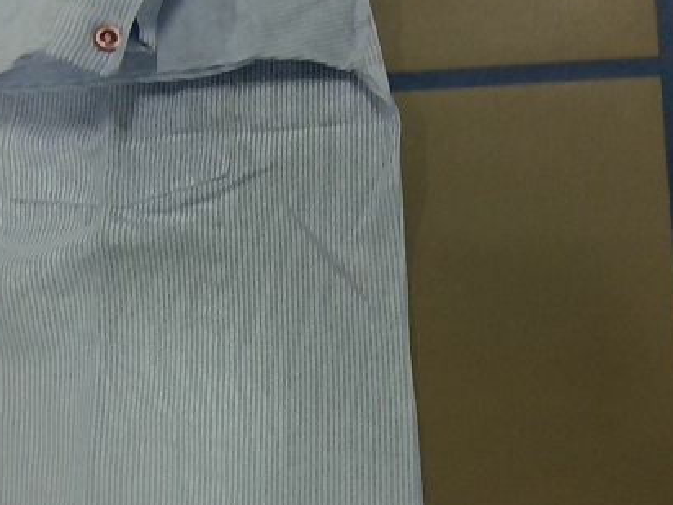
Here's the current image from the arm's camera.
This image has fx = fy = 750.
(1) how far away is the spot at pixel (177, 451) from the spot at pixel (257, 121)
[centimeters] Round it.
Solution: 16 centimeters
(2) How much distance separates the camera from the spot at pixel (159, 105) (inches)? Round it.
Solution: 15 inches
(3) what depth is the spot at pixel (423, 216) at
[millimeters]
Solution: 351 millimeters
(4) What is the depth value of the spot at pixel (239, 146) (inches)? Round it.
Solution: 14 inches
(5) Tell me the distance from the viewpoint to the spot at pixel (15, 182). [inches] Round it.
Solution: 15 inches
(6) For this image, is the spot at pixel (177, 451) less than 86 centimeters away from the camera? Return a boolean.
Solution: true
